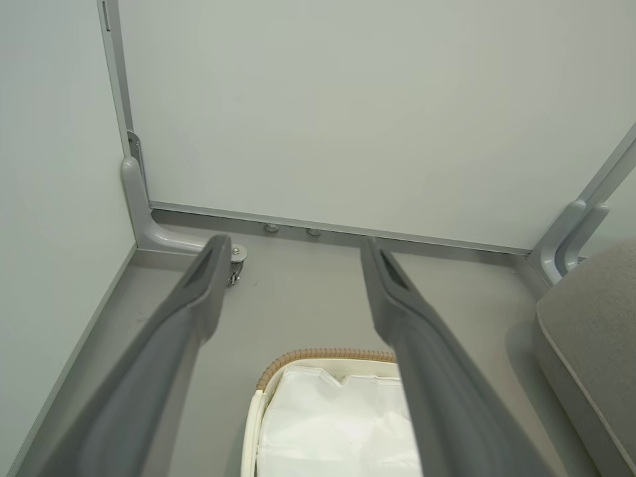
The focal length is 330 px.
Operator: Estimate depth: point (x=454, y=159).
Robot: Point (x=454, y=159) sits about 67.3 cm away.
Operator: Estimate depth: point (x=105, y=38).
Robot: Point (x=105, y=38) sits about 37.5 cm away.
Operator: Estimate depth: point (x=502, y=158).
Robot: Point (x=502, y=158) sits about 68.0 cm away.
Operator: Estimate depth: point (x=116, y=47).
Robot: Point (x=116, y=47) sits about 46.5 cm away.
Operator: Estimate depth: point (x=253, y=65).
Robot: Point (x=253, y=65) sits about 52.2 cm away.
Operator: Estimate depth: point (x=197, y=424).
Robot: Point (x=197, y=424) sits about 46.2 cm away.
